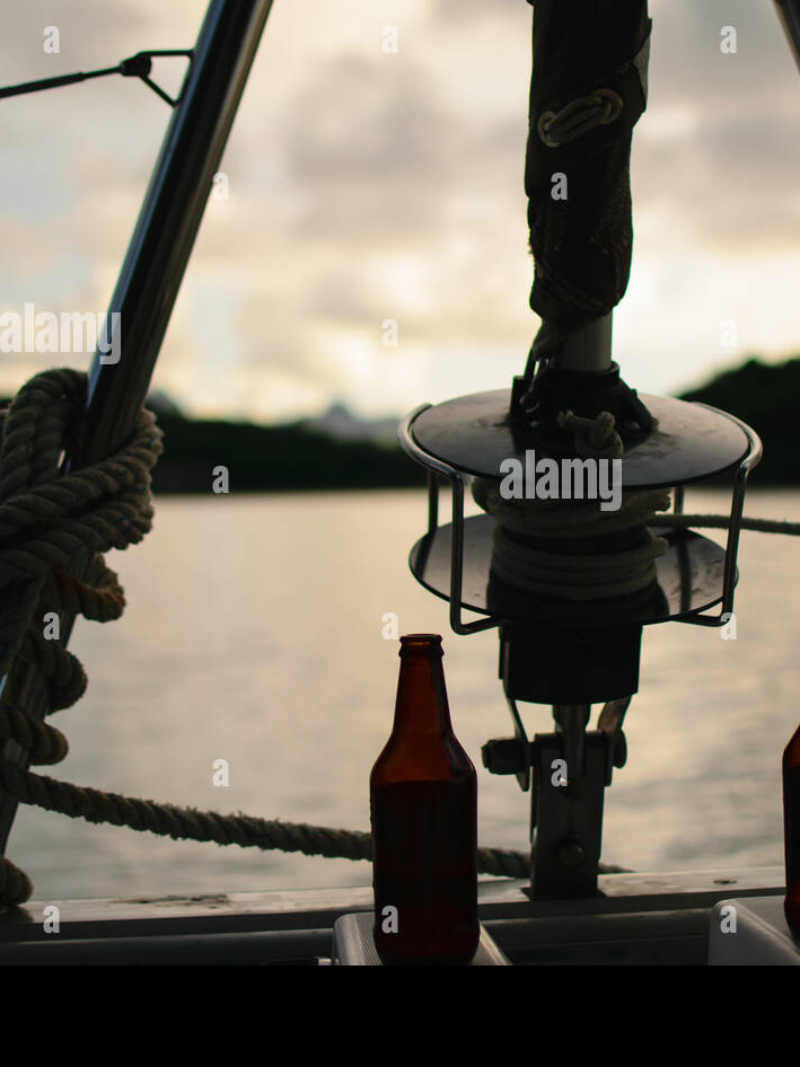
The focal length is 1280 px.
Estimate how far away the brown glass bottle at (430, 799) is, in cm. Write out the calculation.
Endpoints: (420, 634), (426, 963)
Real size ≈ 21.7 cm
Apparent size = sqrt((426 - 420)^2 + (963 - 634)^2) = 329 px
Distance from the camera = focal length * real size / apparent size = 1280 * 21.7 / 329 = 84.4 cm
